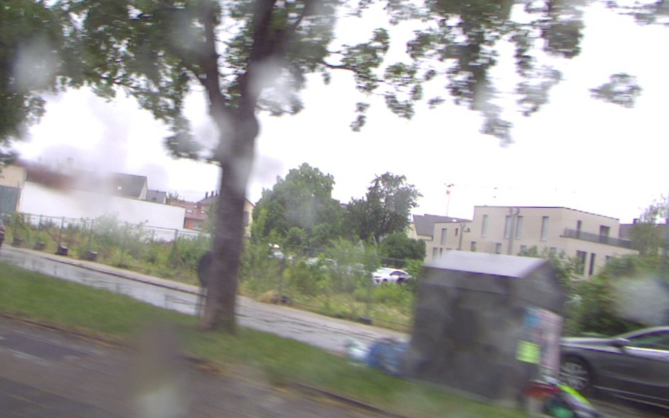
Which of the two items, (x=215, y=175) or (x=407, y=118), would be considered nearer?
(x=215, y=175)

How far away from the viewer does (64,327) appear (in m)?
7.72

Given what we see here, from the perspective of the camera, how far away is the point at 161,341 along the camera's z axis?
754 cm

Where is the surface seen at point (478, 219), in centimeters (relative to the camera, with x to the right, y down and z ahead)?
(1557, 117, 7959)

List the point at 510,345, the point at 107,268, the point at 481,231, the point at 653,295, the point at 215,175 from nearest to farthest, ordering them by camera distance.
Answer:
the point at 510,345, the point at 215,175, the point at 653,295, the point at 107,268, the point at 481,231

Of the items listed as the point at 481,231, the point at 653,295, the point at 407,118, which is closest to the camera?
the point at 407,118

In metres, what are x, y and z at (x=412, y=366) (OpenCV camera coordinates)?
(0.89, 1.81, 8.32)

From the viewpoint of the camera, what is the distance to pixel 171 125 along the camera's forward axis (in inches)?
501

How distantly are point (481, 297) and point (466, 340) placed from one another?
1.63 ft

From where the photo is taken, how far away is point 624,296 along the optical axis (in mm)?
16133

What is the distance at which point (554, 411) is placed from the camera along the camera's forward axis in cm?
791

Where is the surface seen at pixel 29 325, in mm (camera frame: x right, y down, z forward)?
(-3757, 1377, 7822)

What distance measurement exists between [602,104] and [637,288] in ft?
31.4

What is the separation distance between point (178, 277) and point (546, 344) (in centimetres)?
2039

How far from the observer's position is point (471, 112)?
924 cm

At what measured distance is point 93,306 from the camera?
34.3 ft

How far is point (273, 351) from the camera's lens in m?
8.21

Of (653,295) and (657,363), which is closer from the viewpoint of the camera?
(657,363)

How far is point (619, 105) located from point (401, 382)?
3557 mm

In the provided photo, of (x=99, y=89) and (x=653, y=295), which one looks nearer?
(x=653, y=295)

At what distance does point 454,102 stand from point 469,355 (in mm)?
3042

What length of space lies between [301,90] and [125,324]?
5020 mm

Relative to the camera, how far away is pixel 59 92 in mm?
16640
